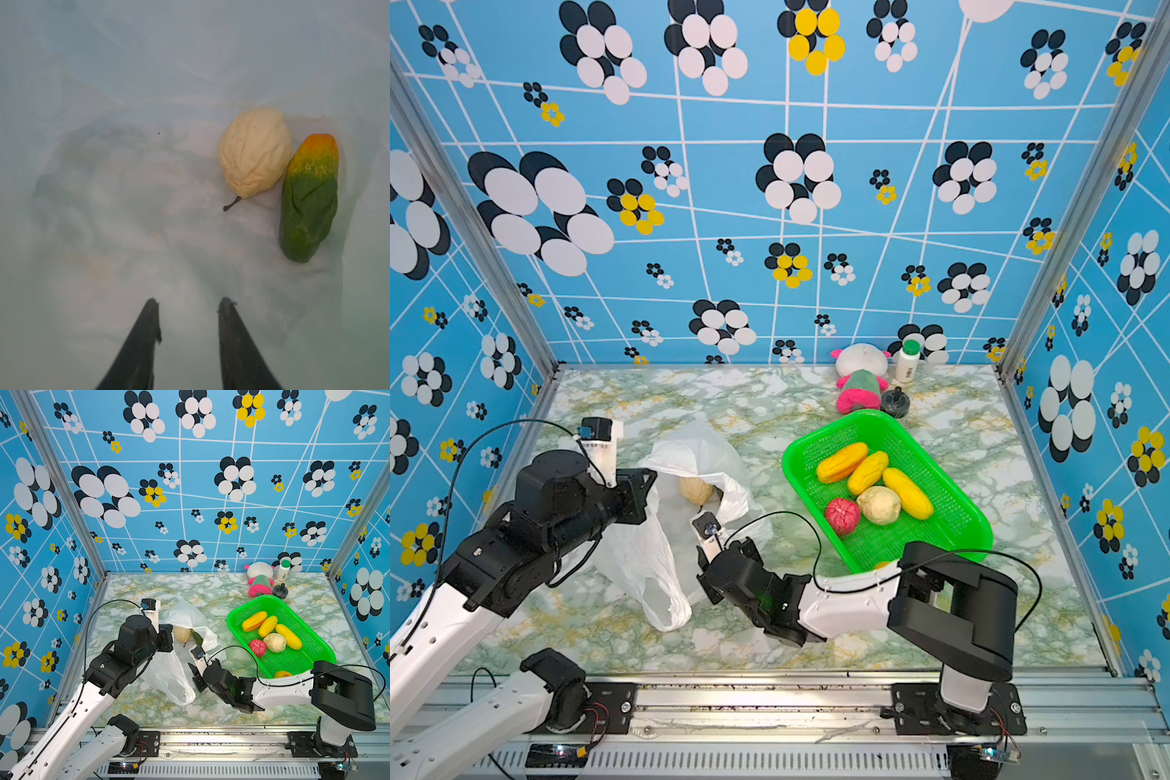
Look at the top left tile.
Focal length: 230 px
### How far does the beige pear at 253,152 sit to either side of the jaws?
0.063 m to the right.

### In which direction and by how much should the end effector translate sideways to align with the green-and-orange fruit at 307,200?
0.104 m to the right.

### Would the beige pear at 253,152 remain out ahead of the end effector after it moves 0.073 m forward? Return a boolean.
True

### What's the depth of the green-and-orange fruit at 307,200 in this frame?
0.193 m.

